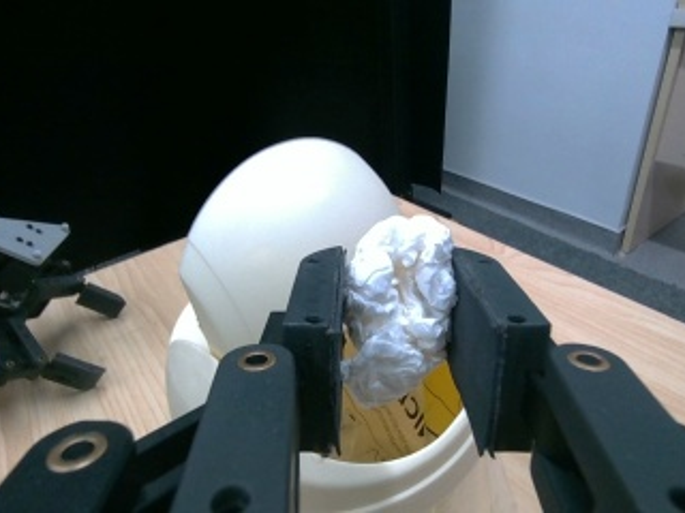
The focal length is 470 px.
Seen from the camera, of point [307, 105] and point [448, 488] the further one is point [307, 105].
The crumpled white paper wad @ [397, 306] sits 3.7 inches from the camera.
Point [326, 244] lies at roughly 5.9 inches from the camera.
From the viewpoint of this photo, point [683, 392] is 12.9 inches away.
